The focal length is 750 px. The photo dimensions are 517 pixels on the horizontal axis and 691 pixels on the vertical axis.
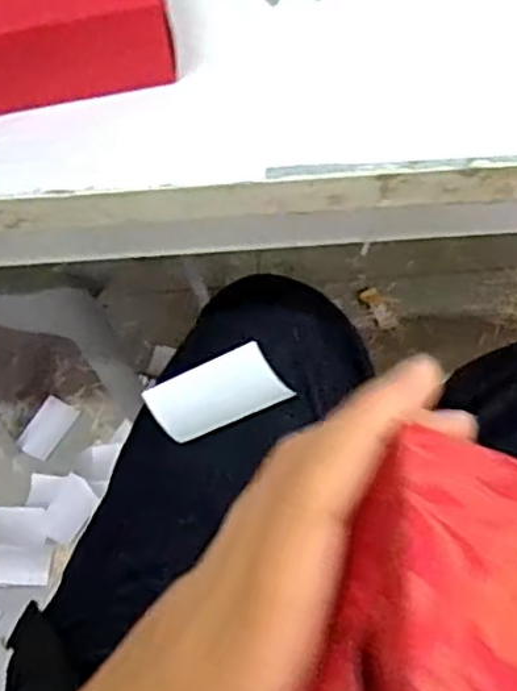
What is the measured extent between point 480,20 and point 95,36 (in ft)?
0.662

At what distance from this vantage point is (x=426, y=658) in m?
0.125

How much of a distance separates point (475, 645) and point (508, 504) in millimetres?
34

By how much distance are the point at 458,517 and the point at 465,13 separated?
0.346 meters

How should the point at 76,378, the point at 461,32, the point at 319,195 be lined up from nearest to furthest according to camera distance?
the point at 319,195
the point at 461,32
the point at 76,378

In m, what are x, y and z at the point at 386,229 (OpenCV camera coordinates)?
(0.070, -0.063, 0.417)

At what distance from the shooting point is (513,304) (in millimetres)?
1145

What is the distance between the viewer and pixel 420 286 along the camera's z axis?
1176mm

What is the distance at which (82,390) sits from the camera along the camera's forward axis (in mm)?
1113

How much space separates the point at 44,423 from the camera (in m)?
1.079

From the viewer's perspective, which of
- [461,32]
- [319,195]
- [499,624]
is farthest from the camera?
[461,32]

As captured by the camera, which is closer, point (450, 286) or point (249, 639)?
point (249, 639)

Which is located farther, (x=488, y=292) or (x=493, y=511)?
(x=488, y=292)

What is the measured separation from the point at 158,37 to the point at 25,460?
80.6cm

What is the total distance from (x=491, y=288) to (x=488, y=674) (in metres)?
1.095

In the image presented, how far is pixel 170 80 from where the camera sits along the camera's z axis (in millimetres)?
386

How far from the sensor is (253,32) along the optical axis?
40.4cm

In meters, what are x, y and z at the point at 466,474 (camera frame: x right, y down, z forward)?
(0.043, 0.027, 0.155)

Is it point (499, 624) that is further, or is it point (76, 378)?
point (76, 378)

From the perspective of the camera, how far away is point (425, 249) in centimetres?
119.1

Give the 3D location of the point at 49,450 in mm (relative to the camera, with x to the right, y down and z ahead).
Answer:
(-298, 150, 1069)

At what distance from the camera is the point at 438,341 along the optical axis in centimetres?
111.6

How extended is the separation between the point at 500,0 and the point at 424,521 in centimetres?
36.2
